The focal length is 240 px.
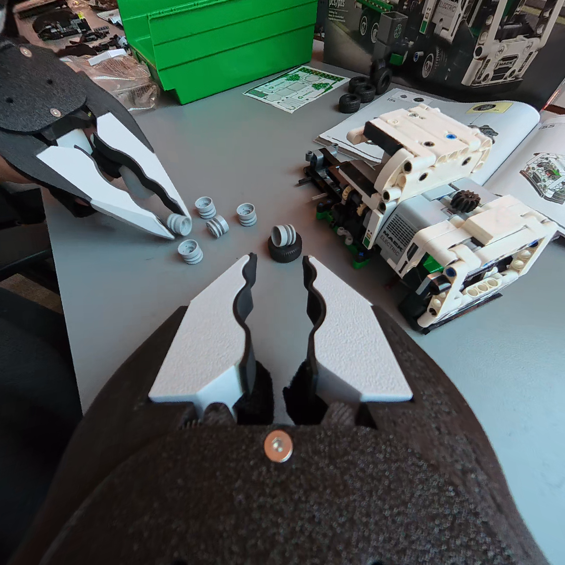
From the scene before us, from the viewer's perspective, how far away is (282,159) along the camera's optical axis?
0.961ft

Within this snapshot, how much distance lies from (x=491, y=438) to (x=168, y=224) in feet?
0.900

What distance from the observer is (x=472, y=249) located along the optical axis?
0.412 ft

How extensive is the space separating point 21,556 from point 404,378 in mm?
85

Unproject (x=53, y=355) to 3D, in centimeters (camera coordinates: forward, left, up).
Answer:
(19.1, 18.4, -5.8)

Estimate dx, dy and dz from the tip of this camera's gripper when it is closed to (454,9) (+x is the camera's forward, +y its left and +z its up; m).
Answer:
(0.132, -0.207, 0.312)

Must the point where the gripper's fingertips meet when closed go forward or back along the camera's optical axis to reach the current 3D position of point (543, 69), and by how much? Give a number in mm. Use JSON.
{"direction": "forward", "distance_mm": 109}

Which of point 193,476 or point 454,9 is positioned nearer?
point 193,476

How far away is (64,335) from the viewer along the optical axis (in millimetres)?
209

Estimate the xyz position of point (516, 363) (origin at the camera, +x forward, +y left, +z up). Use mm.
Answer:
(152, -150, -52)

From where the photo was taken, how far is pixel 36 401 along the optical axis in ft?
0.538

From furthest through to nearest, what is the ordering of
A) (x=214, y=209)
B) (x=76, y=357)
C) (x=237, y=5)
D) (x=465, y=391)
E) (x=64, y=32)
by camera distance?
(x=64, y=32)
(x=237, y=5)
(x=214, y=209)
(x=76, y=357)
(x=465, y=391)

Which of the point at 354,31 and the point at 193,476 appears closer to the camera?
the point at 193,476

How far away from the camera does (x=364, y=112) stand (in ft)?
1.072

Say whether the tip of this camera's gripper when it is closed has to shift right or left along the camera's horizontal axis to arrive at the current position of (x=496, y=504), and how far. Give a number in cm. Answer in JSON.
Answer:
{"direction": "right", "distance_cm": 4.1}

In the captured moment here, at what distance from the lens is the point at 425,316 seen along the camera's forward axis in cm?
15.2

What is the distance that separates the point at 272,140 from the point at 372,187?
8.36 inches

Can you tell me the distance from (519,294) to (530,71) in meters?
0.285

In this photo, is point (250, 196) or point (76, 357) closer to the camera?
point (76, 357)

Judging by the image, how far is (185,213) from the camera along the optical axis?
22.5 centimetres

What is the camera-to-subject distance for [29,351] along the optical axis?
0.183m

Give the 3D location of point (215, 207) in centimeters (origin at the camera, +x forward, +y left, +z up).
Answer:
(25.5, 7.2, 8.1)

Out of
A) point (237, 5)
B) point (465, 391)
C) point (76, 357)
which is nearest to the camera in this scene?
point (465, 391)

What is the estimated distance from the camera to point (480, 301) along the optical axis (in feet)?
0.555

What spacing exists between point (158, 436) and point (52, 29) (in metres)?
1.280

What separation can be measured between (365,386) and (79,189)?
0.759 feet

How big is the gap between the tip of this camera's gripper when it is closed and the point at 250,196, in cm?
13.8
